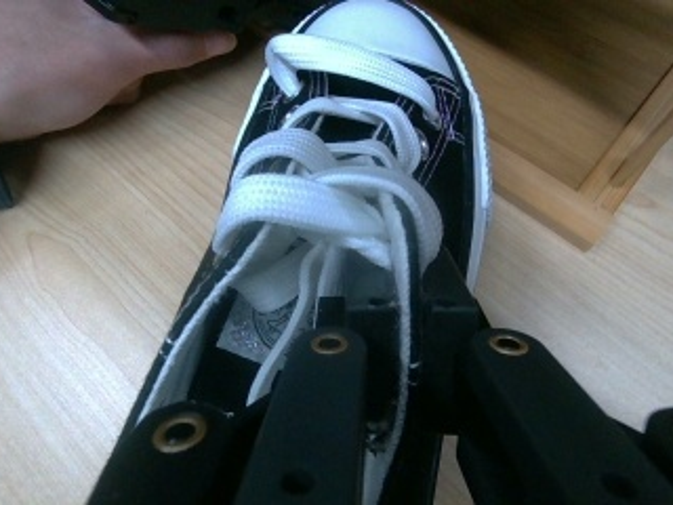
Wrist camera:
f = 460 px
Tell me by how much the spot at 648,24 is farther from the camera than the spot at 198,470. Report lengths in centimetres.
21.3 cm
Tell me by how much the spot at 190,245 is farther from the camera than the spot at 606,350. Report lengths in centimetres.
3.2 cm
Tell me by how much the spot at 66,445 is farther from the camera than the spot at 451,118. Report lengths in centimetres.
4.7 cm
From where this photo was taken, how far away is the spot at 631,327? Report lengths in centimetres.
20.5 cm
